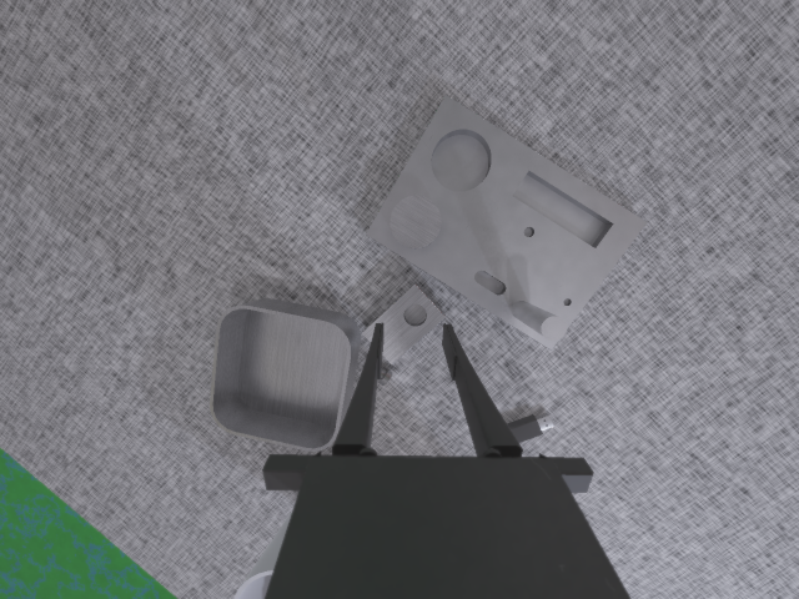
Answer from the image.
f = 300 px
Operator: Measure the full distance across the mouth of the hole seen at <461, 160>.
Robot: 1.9 inches
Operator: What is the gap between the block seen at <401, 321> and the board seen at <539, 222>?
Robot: 0.5 inches
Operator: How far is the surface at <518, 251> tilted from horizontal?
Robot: 0 deg
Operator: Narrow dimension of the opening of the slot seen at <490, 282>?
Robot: 0.4 inches
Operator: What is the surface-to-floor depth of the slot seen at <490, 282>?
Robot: 0.4 inches
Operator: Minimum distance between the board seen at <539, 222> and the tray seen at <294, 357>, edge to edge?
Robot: 2.9 inches
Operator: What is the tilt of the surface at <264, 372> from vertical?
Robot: 90 deg
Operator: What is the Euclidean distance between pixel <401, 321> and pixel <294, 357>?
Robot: 4.5 inches
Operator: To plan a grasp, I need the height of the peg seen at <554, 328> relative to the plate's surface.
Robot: 2.5 inches
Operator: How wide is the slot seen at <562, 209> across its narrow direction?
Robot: 0.9 inches
